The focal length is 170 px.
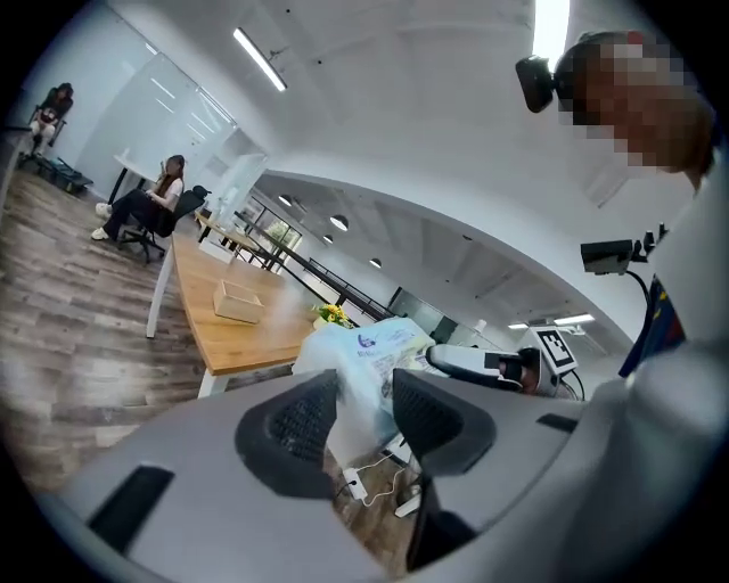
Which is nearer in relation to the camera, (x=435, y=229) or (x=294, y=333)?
(x=294, y=333)

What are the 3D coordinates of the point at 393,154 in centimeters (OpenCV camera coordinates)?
(38.3, -175.7, 188.1)

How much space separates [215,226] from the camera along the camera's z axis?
1.539 meters

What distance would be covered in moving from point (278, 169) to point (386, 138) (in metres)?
2.155

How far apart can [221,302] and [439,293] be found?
6.822 m

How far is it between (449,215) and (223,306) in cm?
180.4

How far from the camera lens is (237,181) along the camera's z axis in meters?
2.786

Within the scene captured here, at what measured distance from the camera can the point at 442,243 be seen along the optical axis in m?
4.532

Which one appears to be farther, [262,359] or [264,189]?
[264,189]

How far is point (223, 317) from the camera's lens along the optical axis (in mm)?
469

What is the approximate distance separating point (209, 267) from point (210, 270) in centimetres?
3.7

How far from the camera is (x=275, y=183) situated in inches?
194.60

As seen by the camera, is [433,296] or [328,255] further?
[328,255]

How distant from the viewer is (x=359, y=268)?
731.1 cm

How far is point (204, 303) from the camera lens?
452 millimetres

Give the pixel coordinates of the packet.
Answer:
(370, 353)

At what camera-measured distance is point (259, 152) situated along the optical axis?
2.657m

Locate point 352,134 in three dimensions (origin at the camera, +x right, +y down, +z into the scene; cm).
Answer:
(-18.7, -252.7, 224.8)
